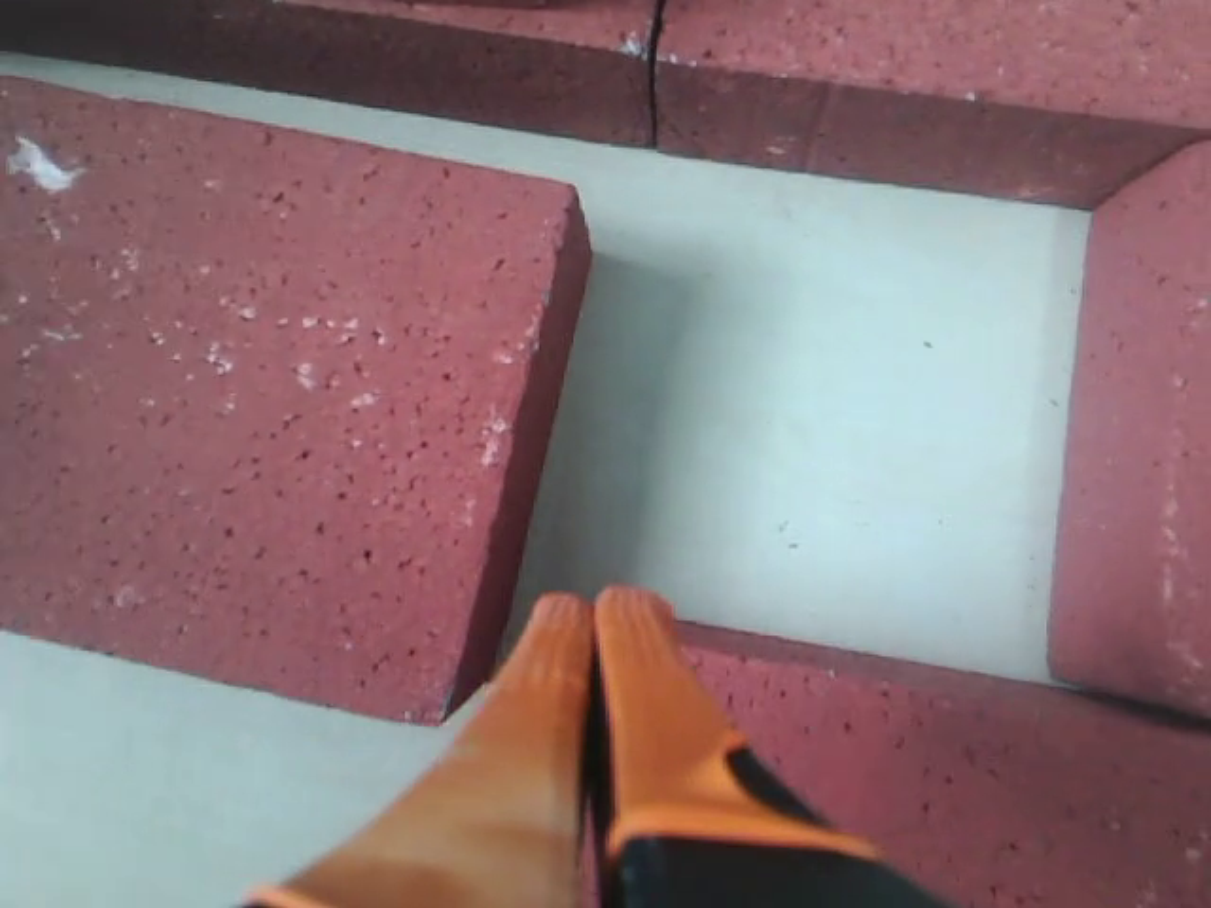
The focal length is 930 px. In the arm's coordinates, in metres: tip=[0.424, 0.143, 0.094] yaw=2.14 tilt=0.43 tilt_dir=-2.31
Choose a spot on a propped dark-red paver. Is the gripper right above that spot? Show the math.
Propped dark-red paver: pixel (1132, 543)
Going straight down, the gripper lands at: (645, 570)
Gap right in the picture ≈ 0.102 m
Gap up in the picture ≈ 0.012 m
Picture right, in the arm's axes = (cos(yaw), sin(yaw)) = (cos(2.14), sin(2.14)) = (-0.539, 0.842)
Picture up, in the arm's axes = (-sin(yaw), cos(yaw)) = (-0.842, -0.539)
Move = gap right × picture right + gap up × picture up = 0.102 × (-0.539, 0.842) + 0.012 × (-0.842, -0.539) = (-0.065, 0.079) m
Goal = tip + move = (0.424, 0.143) + (-0.065, 0.079) = (0.359, 0.222) m
Distance to move = √((-0.065)² + 0.079²) = 0.102 m
Lined up (within 0.02 m)? 0.102 ≥ 0.02, so no
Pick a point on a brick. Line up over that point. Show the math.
Brick: pixel (284, 345)
Going straight down, the gripper lands at: (645, 570)
Gap right in the picture ≈ -0.075 m
Gap up in the picture ≈ 0.050 m
Picture right, in the arm's axes = (cos(yaw), sin(yaw)) = (cos(2.14), sin(2.14)) = (-0.539, 0.842)
Picture up, in the arm's axes = (-sin(yaw), cos(yaw)) = (-0.842, -0.539)
Move = gap right × picture right + gap up × picture up = -0.075 × (-0.539, 0.842) + 0.050 × (-0.842, -0.539) = (-0.002, -0.090) m
Goal = tip + move = (0.424, 0.143) + (-0.002, -0.090) = (0.422, 0.053) m
Distance to move = √((-0.002)² + (-0.090)²) = 0.090 m
Already lined up (within 0.02 m)? 0.090 ≥ 0.02, so no
